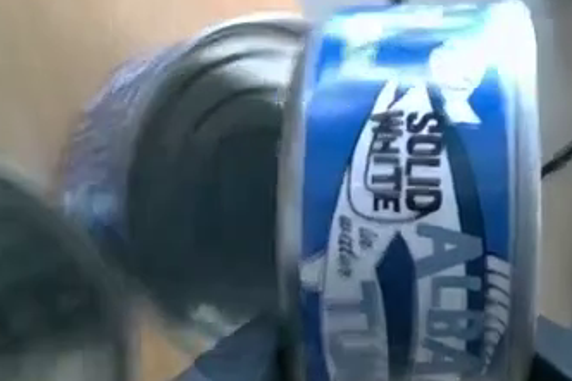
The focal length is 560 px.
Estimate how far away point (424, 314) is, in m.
0.07
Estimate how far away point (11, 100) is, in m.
0.25
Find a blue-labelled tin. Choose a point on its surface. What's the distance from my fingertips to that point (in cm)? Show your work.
Where the fingertips would meet: pixel (399, 318), depth ≈ 10.9 cm
Blue-labelled tin: pixel (410, 135), depth ≈ 7.5 cm
Forward = object depth - fingertip depth = 7.5 - 10.9 = -3.4 cm
Right of the fingertips ≈ -0.2 cm
Down from the fingertips ≈ -3.0 cm
Total distance = sqrt(forward^2 + right^2 + down^2) = sqrt((-3.4)^2 + (-0.2)^2 + (-3.0)^2) = 4.5 cm
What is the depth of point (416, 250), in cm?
7.3
